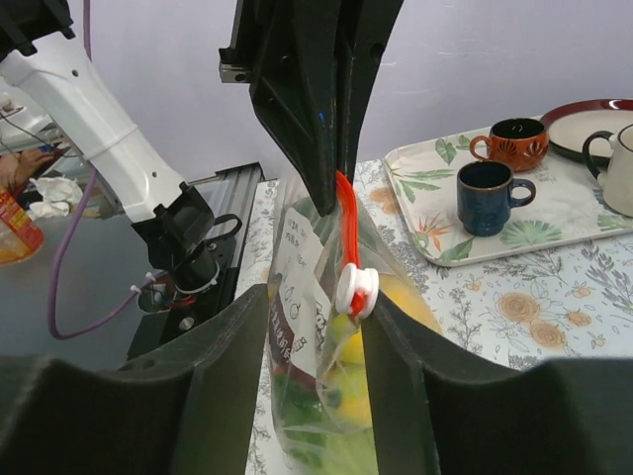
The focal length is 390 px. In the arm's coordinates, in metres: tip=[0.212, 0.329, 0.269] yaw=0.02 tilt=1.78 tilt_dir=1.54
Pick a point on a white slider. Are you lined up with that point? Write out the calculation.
White slider: at (354, 290)
Spot straight below the gripper: below the image
Offset right in the image ≈ 0.017 m
Offset up in the image ≈ -0.016 m, ignoring height (the point only appears above the landing spot because of the viewpoint)
Image right, in the arm's axes = (cos(yaw), sin(yaw)) = (cos(0.02), sin(0.02)) = (1.000, 0.020)
Image up, in the arm's axes = (-sin(yaw), cos(yaw)) = (-0.020, 1.000)
Move = offset right × image right + offset up × image up = 0.017 × (1.000, 0.020) + (-0.016) × (-0.020, 1.000) = (0.017, -0.016) m
New position = tip + move = (0.212, 0.329) + (0.017, -0.016) = (0.229, 0.313) m
Distance to move = √(0.017² + (-0.016)²) = 0.023 m
Lined up (within 0.02 m)? 0.023 ≥ 0.02, so no
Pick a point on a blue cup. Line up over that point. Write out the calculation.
Blue cup: at (493, 196)
Spot straight below the gripper: below the image
Offset right in the image ≈ 0.174 m
Offset up in the image ≈ 0.281 m
Image right, in the arm's axes = (cos(yaw), sin(yaw)) = (cos(0.02), sin(0.02)) = (1.000, 0.020)
Image up, in the arm's axes = (-sin(yaw), cos(yaw)) = (-0.020, 1.000)
Move = offset right × image right + offset up × image up = 0.174 × (1.000, 0.020) + 0.281 × (-0.020, 1.000) = (0.168, 0.284) m
New position = tip + move = (0.212, 0.329) + (0.168, 0.284) = (0.380, 0.613) m
Distance to move = √(0.168² + 0.284²) = 0.330 m
Lined up already (within 0.02 m)? 0.330 ≥ 0.02, so no
